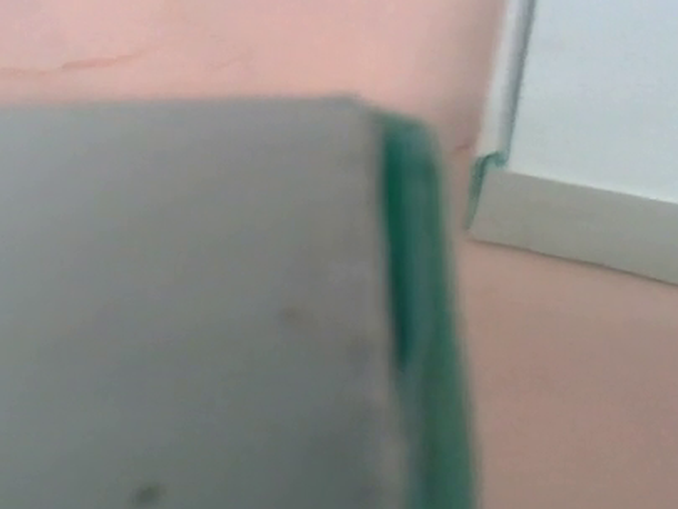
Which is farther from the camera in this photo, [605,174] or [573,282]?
[573,282]

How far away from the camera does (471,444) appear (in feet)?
0.58

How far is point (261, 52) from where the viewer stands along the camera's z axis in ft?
0.79

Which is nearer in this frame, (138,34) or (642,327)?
(642,327)

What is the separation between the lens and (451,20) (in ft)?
0.80

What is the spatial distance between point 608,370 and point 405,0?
150 mm

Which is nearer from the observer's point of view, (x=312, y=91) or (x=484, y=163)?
(x=484, y=163)

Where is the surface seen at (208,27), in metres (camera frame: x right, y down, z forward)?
(-0.047, -0.082, 0.247)

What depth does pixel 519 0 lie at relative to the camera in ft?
0.63

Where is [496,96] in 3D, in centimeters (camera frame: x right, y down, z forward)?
(4.2, -4.2, 17.7)

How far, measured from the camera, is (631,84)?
0.18 metres

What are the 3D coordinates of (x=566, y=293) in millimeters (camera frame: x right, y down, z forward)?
(69, 12, 196)

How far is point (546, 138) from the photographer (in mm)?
171

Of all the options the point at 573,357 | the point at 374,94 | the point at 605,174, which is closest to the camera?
the point at 605,174

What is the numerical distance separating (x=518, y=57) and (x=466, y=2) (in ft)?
0.24

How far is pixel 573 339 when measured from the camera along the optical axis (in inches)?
7.47

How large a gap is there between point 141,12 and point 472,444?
194 mm

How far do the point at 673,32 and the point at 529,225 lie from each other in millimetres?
65

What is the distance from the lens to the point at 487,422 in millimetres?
181

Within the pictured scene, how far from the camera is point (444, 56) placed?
236 mm

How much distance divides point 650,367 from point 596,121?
0.236 ft

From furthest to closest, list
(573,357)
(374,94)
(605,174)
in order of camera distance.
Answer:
(374,94), (573,357), (605,174)

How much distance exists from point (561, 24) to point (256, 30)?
0.11 m
